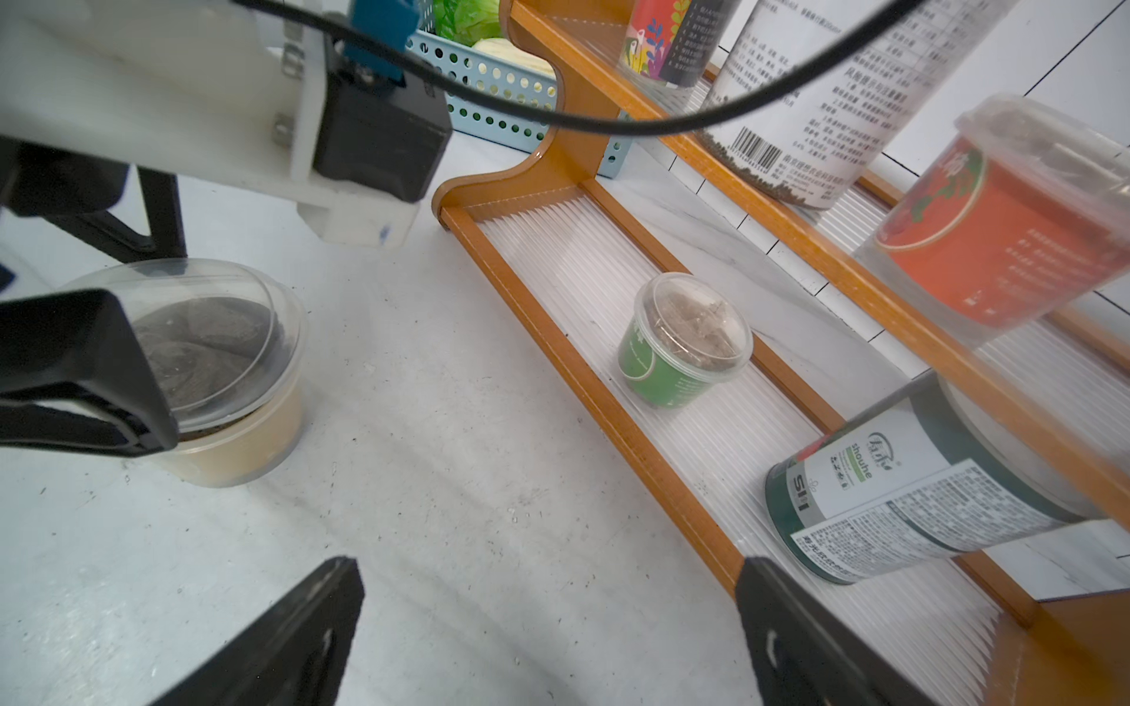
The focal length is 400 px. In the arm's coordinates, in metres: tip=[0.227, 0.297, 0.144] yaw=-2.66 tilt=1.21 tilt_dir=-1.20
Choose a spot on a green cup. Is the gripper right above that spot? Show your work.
Green cup: at (688, 339)
Spot straight below the gripper: (477, 652)
Offset right in the image ≈ 0.099 m
Offset up in the image ≈ 0.141 m
Image right, in the arm's axes = (cos(yaw), sin(yaw)) = (cos(-2.66), sin(-2.66)) = (-0.886, -0.463)
Image up, in the arm's axes = (-sin(yaw), cos(yaw)) = (0.463, -0.886)
Move = offset right * image right + offset up * image up = 0.099 * (-0.886, -0.463) + 0.141 * (0.463, -0.886) = (-0.022, -0.171) m
Goal = tip + move = (0.227, 0.297) + (-0.022, -0.171) = (0.205, 0.126) m
Distance to move = sqrt((-0.022)^2 + (-0.171)^2) = 0.172 m
Lined up (within 0.02 m)? 0.172 >= 0.02, so no
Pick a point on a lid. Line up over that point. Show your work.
Lid: at (218, 322)
Spot straight below the gripper: (477, 652)
Offset right in the image ≈ -0.136 m
Offset up in the image ≈ 0.097 m
Image right, in the arm's axes = (cos(yaw), sin(yaw)) = (cos(-2.66), sin(-2.66)) = (-0.886, -0.463)
Image up, in the arm's axes = (-sin(yaw), cos(yaw)) = (0.463, -0.886)
Move = offset right * image right + offset up * image up = -0.136 * (-0.886, -0.463) + 0.097 * (0.463, -0.886) = (0.165, -0.023) m
Goal = tip + move = (0.227, 0.297) + (0.165, -0.023) = (0.392, 0.274) m
Distance to move = sqrt(0.165^2 + (-0.023)^2) = 0.167 m
Lined up before moving (within 0.02 m)? 0.167 >= 0.02, so no
